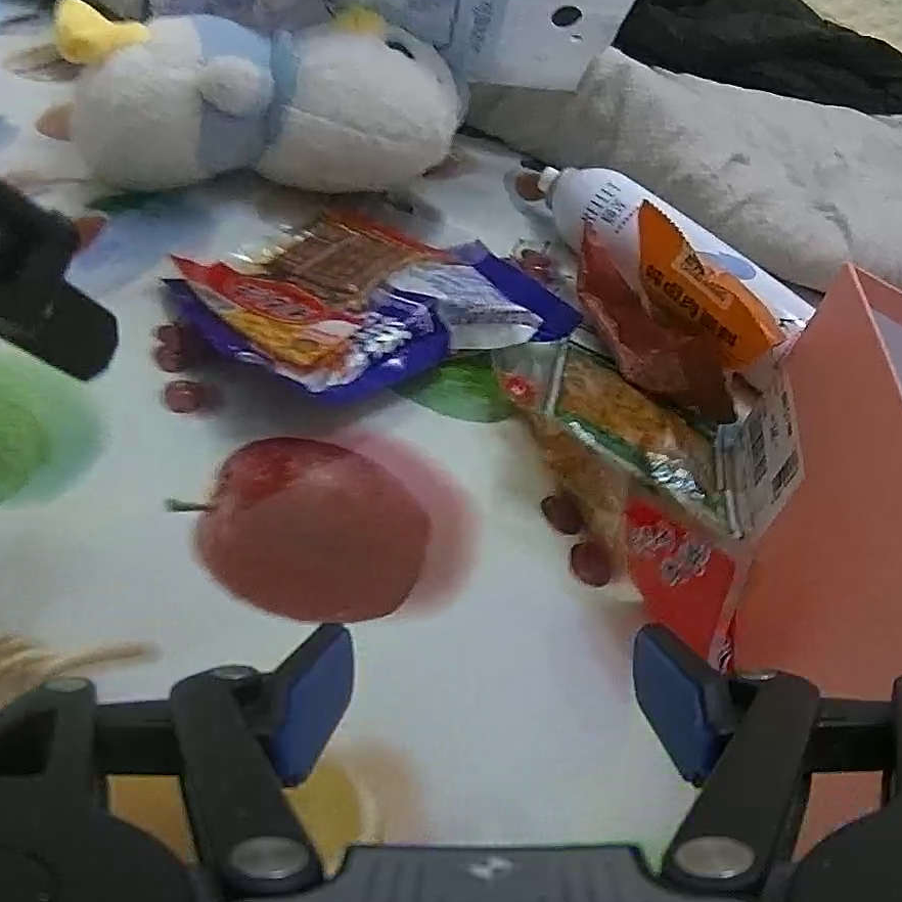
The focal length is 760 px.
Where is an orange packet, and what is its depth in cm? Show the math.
Pixel: (688, 288)
Opposite edges: (638, 242), (764, 354)
Size in the image = sqrt((764 - 638)**2 + (354 - 242)**2) = 169 px
Physical size ~ 8.6 cm
Depth = focal length * physical size / size in the image = 760 * 8.6 / 169 = 38.7 cm
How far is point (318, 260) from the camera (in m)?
0.369
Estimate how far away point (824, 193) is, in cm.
56.6
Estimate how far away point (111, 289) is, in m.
0.317
